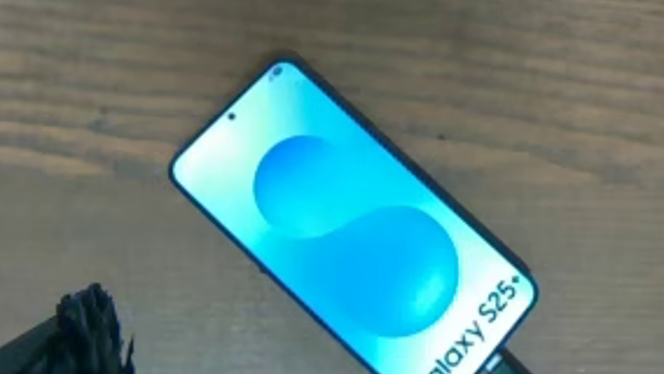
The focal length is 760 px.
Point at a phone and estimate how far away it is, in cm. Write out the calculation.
Location: (393, 265)
Edges: (224, 111), (490, 357)
Span in pixels = √((490 - 224)² + (357 - 111)²) = 362 px
Physical span ≈ 15.5 cm
Depth = focal length × physical span / span in pixels = 760 × 15.5 / 362 = 32.5 cm
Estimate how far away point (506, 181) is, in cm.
35.1
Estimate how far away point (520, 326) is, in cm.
33.3
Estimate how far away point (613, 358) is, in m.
0.334
